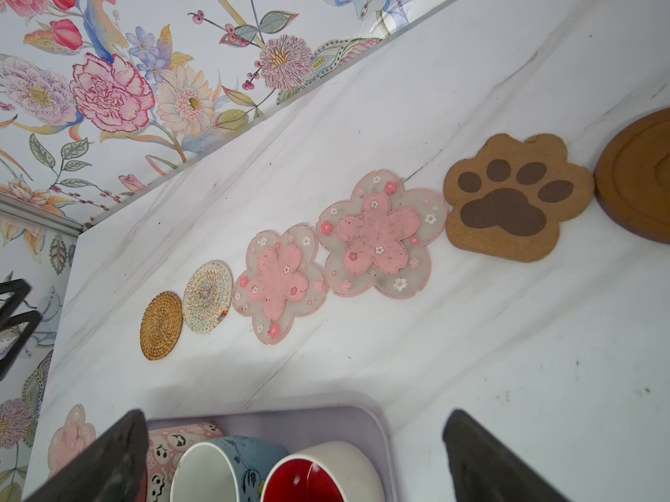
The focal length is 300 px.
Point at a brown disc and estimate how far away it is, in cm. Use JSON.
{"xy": [164, 315], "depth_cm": 51.9}
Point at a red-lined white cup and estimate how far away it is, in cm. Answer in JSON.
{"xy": [323, 493], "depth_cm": 29.3}
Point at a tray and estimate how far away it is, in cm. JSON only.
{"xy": [296, 428], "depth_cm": 33.2}
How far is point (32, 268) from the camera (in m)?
0.759
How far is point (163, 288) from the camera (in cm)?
54.6
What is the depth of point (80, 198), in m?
0.761
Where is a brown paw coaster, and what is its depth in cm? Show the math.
Position in the image: (515, 190)
Opposite edges: (519, 141), (519, 261)
Size in pixels = 261 - 141 = 120 px
Real size ≈ 11.6 cm
Distance = focal length × real size / size in pixels = 300 × 11.6 / 120 = 29.0 cm
